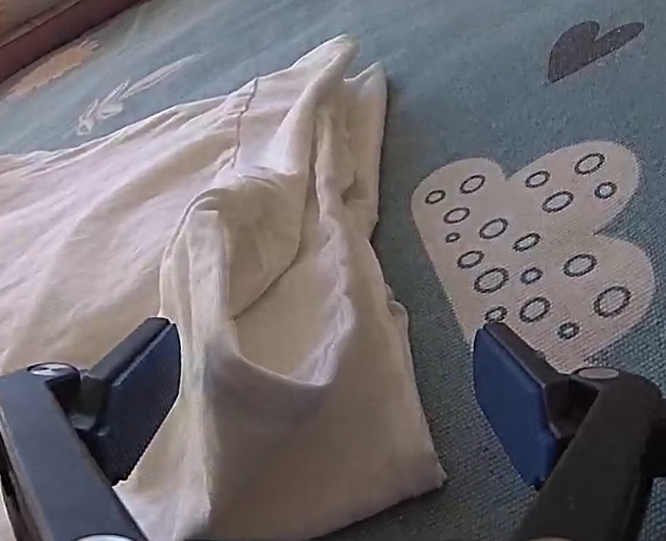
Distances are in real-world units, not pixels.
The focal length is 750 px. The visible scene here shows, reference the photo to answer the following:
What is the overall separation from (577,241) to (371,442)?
0.278 ft

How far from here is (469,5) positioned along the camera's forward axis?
0.364m

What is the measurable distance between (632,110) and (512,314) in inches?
3.34

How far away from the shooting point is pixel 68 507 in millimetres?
67

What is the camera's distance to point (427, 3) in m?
0.398

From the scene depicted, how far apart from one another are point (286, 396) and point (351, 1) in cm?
39.8

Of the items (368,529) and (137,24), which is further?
(137,24)

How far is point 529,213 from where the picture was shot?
22.0 centimetres

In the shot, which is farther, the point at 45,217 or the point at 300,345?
the point at 45,217

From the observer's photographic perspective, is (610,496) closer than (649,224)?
Yes

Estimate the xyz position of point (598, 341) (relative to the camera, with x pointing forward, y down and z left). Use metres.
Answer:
(0.173, 0.018, -0.063)

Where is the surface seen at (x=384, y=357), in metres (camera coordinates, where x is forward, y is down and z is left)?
(0.167, 0.019, -0.011)

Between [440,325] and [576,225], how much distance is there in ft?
0.155

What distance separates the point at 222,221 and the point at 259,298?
2.2 cm

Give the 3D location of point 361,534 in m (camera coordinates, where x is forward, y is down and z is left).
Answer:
(0.160, 0.058, -0.006)

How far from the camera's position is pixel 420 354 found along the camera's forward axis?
20.0 centimetres

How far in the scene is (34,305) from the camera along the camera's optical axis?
0.836ft

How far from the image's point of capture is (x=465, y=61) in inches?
12.34

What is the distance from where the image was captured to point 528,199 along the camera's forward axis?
0.739 ft

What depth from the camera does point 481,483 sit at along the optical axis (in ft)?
0.529

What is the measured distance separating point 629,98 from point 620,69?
0.021m

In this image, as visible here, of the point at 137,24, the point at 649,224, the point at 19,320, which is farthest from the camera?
the point at 137,24

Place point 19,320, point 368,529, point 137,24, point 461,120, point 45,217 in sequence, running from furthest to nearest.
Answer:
1. point 137,24
2. point 45,217
3. point 461,120
4. point 19,320
5. point 368,529
